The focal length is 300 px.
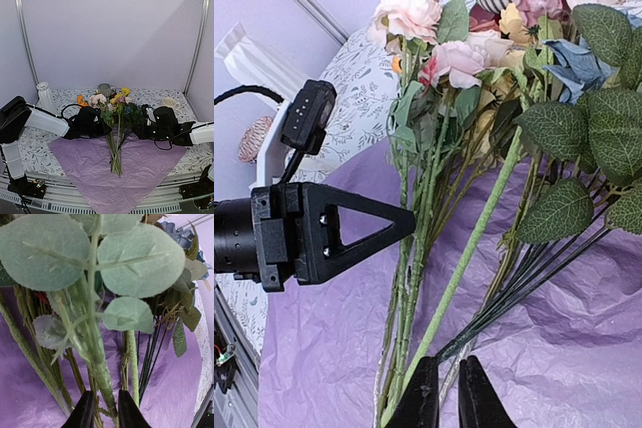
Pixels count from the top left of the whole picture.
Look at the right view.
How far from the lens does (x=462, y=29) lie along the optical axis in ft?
0.778

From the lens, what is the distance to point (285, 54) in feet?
2.096

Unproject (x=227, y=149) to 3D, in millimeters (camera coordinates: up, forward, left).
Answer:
(148, 589, 468)

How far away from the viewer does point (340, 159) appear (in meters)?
0.428

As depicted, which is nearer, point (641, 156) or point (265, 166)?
point (641, 156)

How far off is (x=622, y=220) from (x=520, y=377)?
0.416 feet

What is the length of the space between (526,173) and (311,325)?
28.0 cm

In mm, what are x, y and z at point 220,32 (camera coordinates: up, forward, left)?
(409, 496, 479)

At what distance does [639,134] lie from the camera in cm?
12.8

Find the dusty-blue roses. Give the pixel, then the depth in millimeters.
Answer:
(576, 53), 150 millimeters

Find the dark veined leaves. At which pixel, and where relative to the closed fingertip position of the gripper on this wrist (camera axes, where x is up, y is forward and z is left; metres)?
[620, 151], offset (0.084, 0.040, -0.093)

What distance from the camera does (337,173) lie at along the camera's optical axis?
0.396 metres

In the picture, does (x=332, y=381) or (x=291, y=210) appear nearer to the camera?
(x=291, y=210)

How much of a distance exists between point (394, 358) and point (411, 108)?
0.195m

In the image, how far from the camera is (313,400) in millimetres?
273

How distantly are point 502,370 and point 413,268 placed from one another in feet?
0.337

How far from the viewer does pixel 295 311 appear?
0.339 m

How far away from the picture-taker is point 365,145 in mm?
405

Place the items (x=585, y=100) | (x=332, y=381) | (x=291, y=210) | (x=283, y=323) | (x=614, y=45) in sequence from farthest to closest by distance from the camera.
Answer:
(x=283, y=323)
(x=332, y=381)
(x=291, y=210)
(x=585, y=100)
(x=614, y=45)
